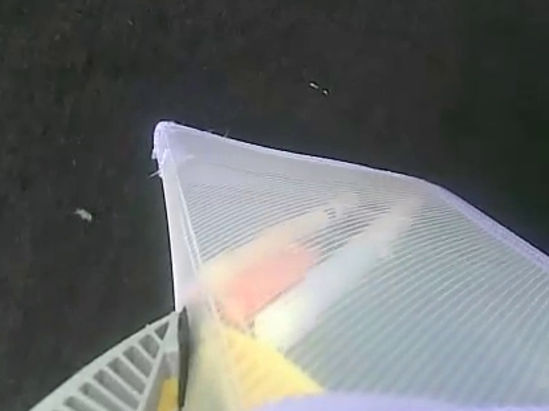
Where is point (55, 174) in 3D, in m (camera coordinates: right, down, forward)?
(-0.098, -0.014, 0.266)

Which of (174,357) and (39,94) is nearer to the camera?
(174,357)

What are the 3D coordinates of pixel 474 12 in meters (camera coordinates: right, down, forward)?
(0.092, -0.089, 0.292)

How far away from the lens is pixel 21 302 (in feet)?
0.871

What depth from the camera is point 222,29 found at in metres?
0.275

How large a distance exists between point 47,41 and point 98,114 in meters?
0.038

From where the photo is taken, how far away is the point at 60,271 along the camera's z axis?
0.877ft

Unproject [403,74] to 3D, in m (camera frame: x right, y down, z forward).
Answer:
(0.060, -0.060, 0.288)

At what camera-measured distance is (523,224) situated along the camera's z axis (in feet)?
0.976

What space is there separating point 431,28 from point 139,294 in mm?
183

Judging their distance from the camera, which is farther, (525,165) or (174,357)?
(525,165)

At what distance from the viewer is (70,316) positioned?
26.8 cm

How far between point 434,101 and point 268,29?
8.4 centimetres

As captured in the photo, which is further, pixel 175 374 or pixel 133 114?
pixel 133 114

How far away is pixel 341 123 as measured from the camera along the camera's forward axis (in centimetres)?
28.4

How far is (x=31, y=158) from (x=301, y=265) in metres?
0.132

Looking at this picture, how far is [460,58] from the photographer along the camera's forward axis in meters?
0.291

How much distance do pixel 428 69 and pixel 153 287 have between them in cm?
16.3

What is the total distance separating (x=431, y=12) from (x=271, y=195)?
117 mm

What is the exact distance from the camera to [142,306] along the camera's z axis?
10.73 inches

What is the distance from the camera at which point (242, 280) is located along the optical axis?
20.6 centimetres
